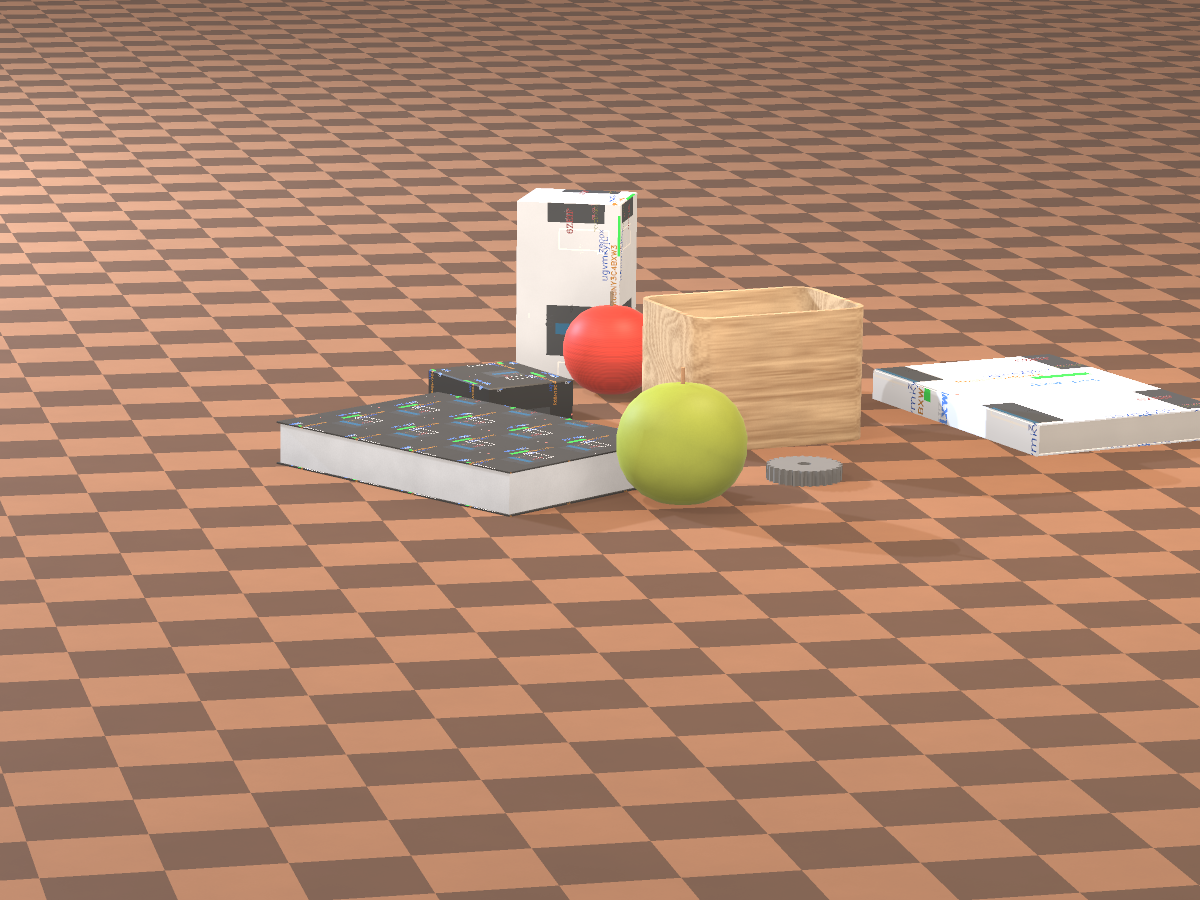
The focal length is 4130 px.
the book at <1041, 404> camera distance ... 2.75 m.
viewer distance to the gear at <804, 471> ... 2.59 m.
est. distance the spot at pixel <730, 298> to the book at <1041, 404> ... 0.22 m.
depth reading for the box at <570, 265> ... 2.91 m.
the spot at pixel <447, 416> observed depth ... 2.65 m.
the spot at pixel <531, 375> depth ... 2.78 m.
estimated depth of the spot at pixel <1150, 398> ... 2.77 m.
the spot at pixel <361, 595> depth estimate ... 2.30 m.
